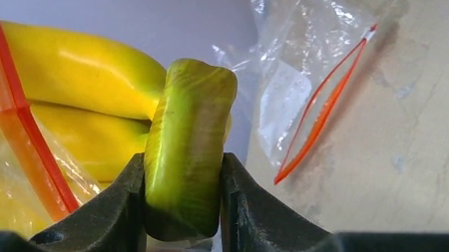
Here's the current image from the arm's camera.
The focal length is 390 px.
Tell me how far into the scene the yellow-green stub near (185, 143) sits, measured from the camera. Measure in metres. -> Approximately 0.115 metres.
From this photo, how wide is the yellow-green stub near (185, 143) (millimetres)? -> Approximately 24 millimetres.
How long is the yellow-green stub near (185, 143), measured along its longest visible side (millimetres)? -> Approximately 55 millimetres.
